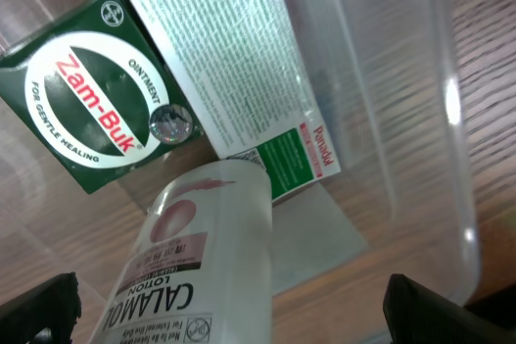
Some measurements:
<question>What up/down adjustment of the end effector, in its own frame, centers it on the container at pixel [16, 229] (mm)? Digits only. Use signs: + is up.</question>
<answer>-35</answer>
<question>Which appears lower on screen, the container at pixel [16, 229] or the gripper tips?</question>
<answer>the gripper tips</answer>
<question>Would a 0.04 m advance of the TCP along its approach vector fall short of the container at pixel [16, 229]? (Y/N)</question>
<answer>Y</answer>
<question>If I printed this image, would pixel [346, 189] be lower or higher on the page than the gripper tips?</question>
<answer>higher</answer>
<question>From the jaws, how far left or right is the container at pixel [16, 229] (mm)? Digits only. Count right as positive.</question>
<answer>-125</answer>
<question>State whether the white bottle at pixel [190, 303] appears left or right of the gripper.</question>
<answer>left</answer>
